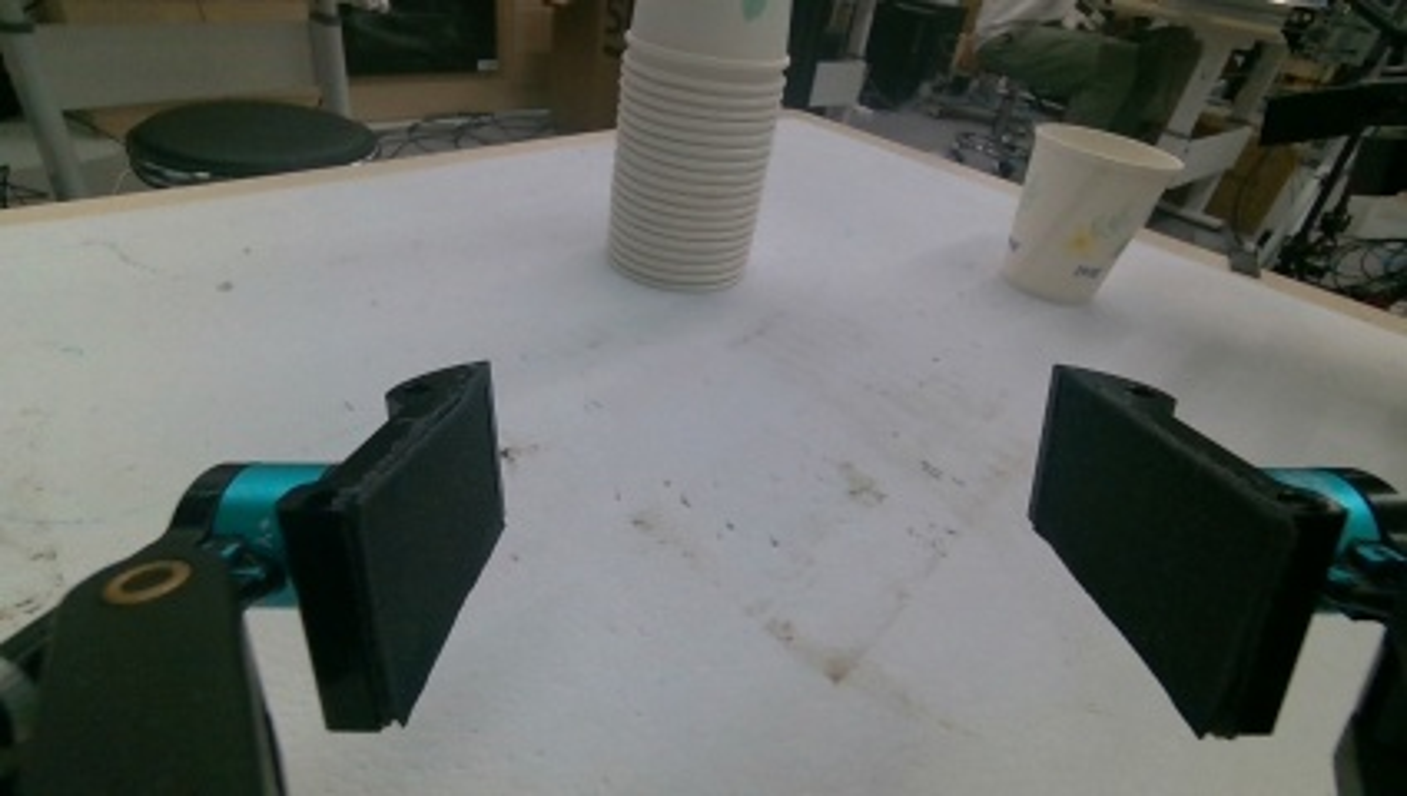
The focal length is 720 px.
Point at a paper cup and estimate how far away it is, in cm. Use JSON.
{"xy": [1100, 174], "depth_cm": 35.3}
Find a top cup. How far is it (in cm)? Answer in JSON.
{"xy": [744, 34], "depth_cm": 28.4}
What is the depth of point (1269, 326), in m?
0.425
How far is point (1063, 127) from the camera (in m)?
0.393
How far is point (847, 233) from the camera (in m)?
0.437
